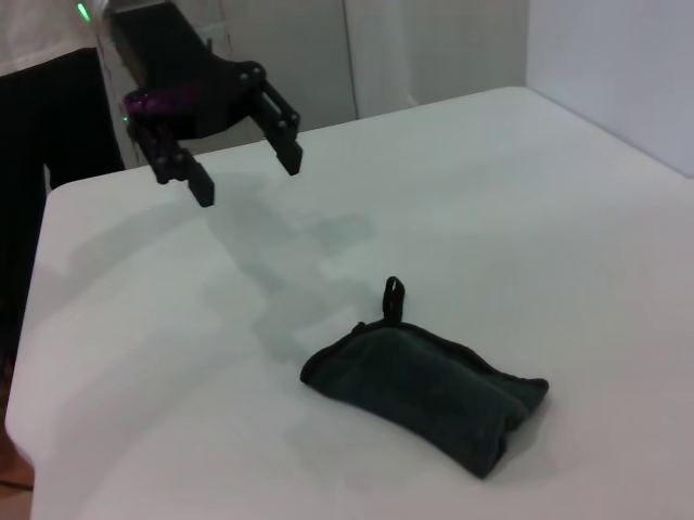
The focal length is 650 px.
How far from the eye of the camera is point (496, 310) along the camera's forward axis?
480mm

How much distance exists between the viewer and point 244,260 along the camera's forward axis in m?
0.56

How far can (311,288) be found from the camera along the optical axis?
524 millimetres

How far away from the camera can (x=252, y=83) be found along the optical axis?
16.46 inches

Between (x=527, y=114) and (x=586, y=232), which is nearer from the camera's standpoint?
(x=586, y=232)

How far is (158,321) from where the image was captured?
50.8 centimetres

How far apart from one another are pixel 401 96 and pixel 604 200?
110.3cm

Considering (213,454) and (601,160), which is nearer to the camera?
(213,454)

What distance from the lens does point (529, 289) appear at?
49.6 cm

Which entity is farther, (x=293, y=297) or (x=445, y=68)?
(x=445, y=68)

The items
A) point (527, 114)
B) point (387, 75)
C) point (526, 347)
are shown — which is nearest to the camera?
point (526, 347)

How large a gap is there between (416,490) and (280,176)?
0.41 metres

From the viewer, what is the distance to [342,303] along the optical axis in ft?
1.66

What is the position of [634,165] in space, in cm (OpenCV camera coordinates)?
(26.8, -9.2, 63.3)

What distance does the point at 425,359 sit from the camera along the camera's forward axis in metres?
0.43

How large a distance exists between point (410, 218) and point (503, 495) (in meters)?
0.29

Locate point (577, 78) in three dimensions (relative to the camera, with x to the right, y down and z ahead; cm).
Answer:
(24.2, -19.9, 71.9)

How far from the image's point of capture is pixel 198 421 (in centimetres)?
41.9

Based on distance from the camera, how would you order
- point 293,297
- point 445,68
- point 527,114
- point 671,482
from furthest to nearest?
1. point 445,68
2. point 527,114
3. point 293,297
4. point 671,482

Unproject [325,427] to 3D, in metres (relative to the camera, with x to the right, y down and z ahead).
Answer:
(-0.018, 0.102, 0.405)

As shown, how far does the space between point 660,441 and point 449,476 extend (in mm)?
122

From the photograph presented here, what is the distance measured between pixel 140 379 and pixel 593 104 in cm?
53.3

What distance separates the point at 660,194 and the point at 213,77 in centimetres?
40.4
